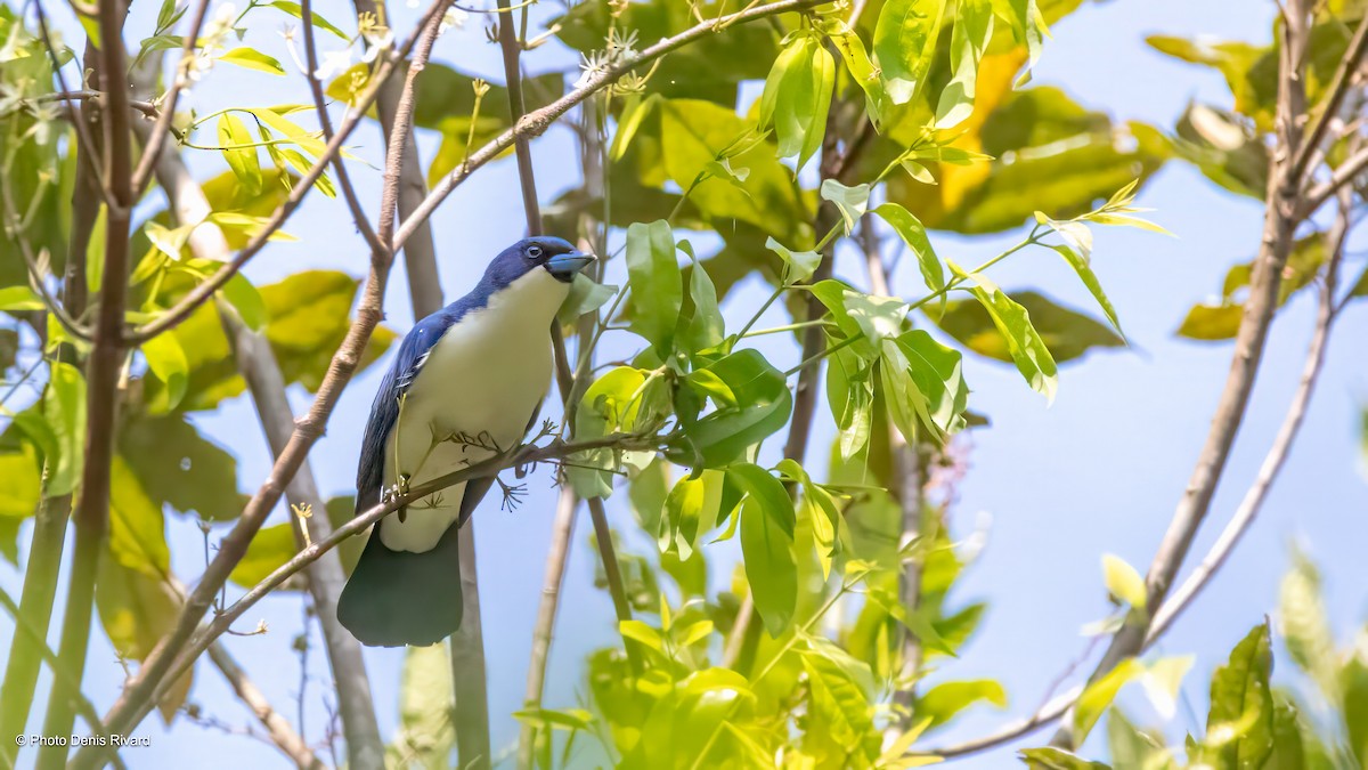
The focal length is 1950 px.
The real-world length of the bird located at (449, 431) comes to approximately 15.9 cm.
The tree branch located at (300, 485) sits 73.7 cm from the camera.
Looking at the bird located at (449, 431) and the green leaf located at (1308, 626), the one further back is the bird.
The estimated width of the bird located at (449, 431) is 5.2 cm.
